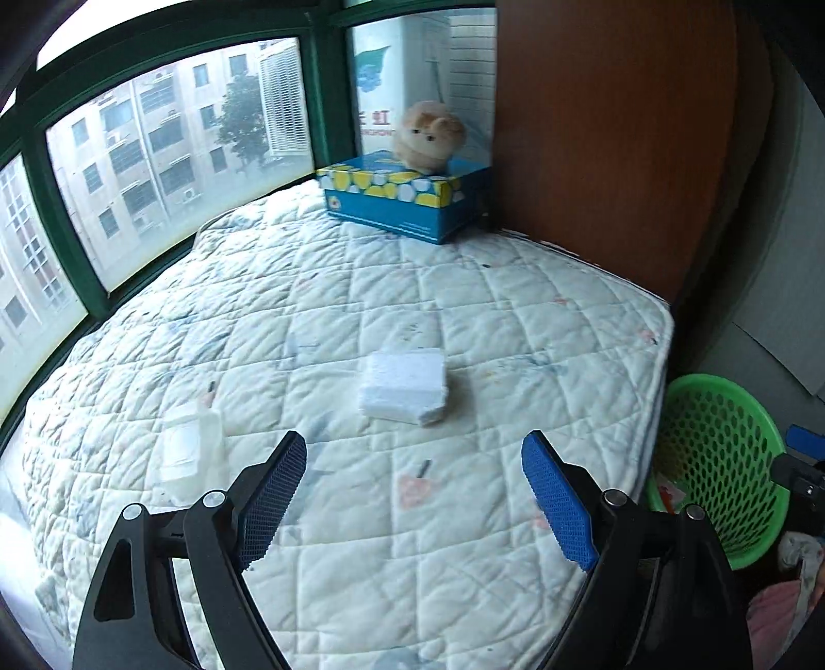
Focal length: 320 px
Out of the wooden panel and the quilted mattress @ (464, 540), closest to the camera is the quilted mattress.
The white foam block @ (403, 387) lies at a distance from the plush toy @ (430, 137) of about twenty-eight centimetres.
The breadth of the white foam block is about six centimetres.
